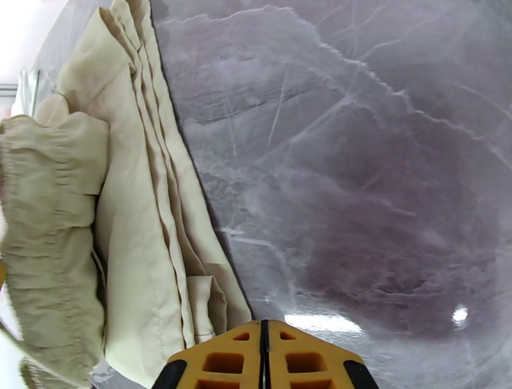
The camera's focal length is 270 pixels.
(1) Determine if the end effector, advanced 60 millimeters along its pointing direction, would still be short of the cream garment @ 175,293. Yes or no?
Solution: No.
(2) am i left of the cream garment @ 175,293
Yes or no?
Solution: No.
